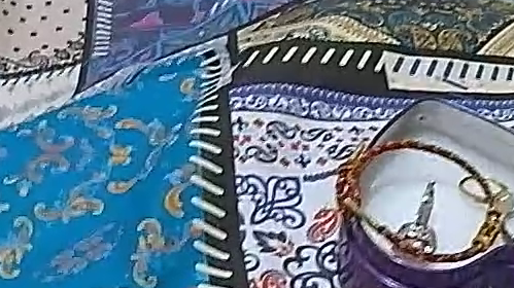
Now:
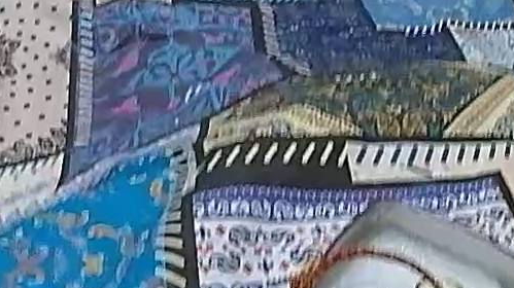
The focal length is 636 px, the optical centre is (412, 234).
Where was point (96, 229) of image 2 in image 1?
[124, 122]
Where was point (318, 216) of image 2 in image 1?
[356, 118]
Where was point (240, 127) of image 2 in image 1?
[275, 31]
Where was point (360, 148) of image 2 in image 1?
[396, 58]
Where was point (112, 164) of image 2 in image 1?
[135, 70]
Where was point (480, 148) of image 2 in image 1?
[513, 69]
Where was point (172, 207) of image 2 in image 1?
[207, 100]
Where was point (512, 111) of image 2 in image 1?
out of view
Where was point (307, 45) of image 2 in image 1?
out of view
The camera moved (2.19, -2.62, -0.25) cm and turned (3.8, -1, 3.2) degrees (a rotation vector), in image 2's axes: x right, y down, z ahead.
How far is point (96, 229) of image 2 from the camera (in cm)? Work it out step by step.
In image 1: (124, 122)
Lens distortion: too large to triangulate
Depth by eye ~ 29.7 cm
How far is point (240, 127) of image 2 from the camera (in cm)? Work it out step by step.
In image 1: (275, 31)
Lens distortion: too large to triangulate
Depth by eye ~ 35.4 cm
